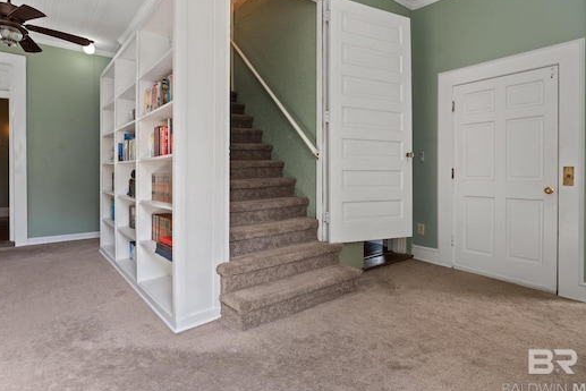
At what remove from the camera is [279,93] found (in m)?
3.56

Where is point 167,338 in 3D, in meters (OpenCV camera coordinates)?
(-0.75, 0.84, 1.99)

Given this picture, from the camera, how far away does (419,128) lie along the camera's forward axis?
374cm

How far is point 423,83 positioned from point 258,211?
2.33 m

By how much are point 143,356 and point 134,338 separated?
0.80 feet

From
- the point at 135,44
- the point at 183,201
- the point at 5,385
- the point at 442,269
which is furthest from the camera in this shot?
the point at 442,269

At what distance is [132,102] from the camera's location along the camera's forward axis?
3.40m

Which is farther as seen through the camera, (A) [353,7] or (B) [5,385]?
(A) [353,7]

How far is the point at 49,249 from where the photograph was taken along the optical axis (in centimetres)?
408

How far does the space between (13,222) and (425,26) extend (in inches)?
220

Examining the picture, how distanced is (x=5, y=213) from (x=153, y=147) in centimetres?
677

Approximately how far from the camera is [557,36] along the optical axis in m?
2.75

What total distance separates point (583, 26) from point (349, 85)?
1793 mm

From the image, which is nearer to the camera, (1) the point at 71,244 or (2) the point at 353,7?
(2) the point at 353,7

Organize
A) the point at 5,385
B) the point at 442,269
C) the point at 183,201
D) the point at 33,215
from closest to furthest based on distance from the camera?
the point at 5,385
the point at 183,201
the point at 442,269
the point at 33,215

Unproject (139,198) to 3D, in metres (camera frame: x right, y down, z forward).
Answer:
(-1.26, 0.02, 2.70)

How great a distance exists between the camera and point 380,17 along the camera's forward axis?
310 centimetres

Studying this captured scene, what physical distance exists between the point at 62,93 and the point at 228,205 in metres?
3.84

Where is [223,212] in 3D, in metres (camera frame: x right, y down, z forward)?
(-0.48, 0.11, 2.30)

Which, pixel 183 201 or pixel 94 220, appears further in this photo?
pixel 94 220

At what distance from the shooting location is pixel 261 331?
6.84 feet

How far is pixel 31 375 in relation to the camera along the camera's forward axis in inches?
62.5

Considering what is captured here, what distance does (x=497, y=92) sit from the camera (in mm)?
3093
